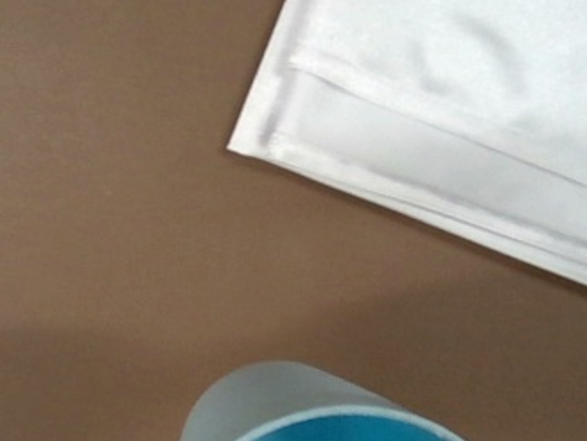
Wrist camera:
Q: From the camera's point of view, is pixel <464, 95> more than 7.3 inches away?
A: Yes.
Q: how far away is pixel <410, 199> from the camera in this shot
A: 12.4 inches.
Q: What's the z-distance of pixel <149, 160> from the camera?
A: 12.0 inches.
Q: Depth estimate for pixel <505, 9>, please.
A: 12.5 inches.
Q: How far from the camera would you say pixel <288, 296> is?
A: 12.6 inches.
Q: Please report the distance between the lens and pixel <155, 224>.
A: 12.1 inches.
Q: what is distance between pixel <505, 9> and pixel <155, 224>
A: 6.9 inches.
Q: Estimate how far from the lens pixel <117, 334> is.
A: 12.2 inches.
